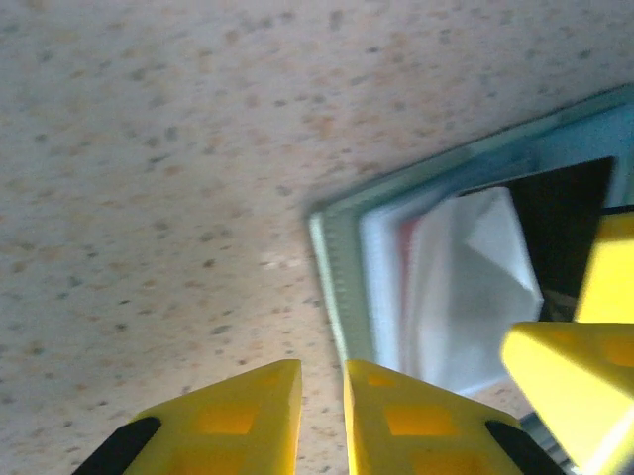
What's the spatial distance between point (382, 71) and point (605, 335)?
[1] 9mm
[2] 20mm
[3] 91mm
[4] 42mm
[3] 91mm
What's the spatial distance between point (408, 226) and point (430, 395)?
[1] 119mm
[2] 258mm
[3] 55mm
[3] 55mm
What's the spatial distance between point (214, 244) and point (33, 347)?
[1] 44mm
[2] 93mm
[1] 44mm
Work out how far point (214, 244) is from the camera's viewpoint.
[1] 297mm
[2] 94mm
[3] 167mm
[2] 94mm
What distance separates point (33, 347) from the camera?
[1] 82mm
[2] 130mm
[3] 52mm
[1] 82mm
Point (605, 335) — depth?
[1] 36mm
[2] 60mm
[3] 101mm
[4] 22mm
[3] 101mm
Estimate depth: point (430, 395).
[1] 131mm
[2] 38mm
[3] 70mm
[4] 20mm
[3] 70mm
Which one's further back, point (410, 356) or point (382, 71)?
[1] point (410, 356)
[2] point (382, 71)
[1] point (410, 356)
